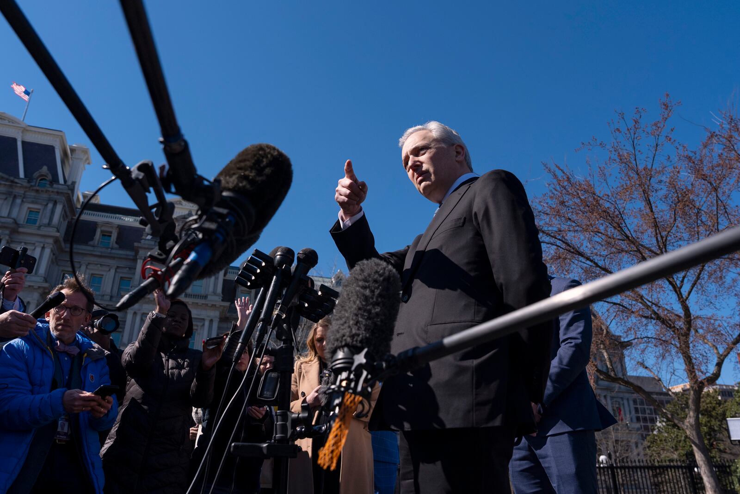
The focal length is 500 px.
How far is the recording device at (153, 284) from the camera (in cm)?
162.8
